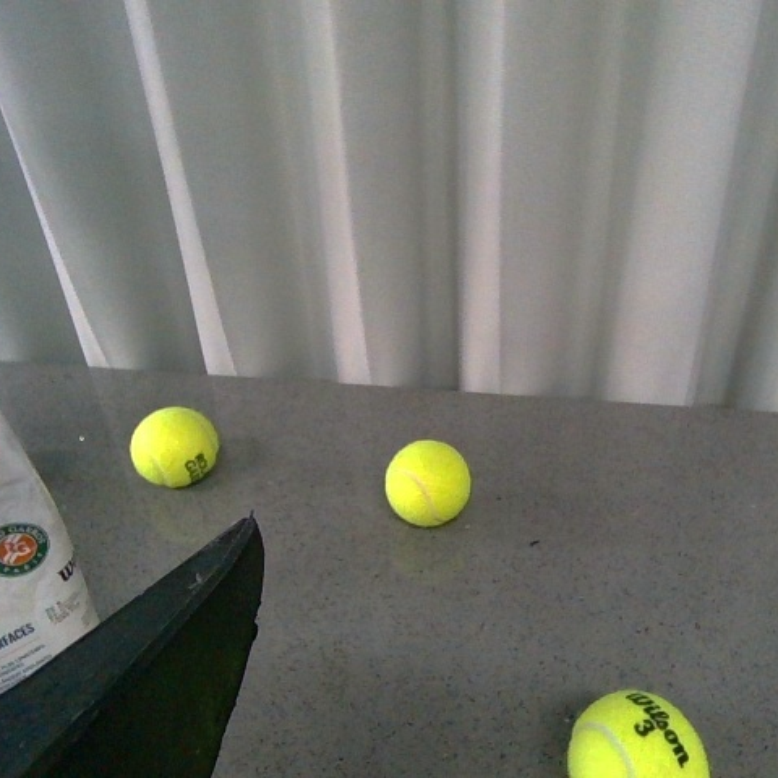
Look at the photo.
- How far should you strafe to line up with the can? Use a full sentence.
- The left-right offset of the can with respect to the end effector is 22.0 cm to the left.
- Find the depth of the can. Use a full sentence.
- Relative to the camera, the can sits at a depth of 30.1 cm.
